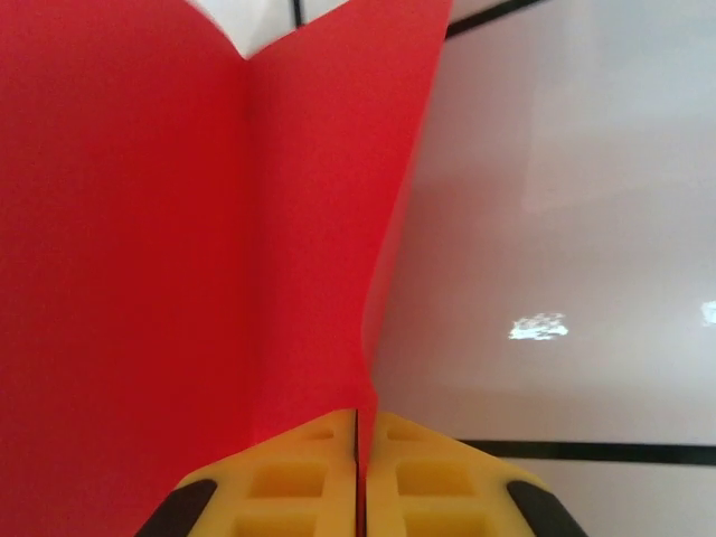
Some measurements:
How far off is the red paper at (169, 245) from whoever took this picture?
4.1 inches.
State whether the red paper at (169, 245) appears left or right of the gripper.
Left.
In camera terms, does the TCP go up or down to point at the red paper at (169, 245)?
Up.
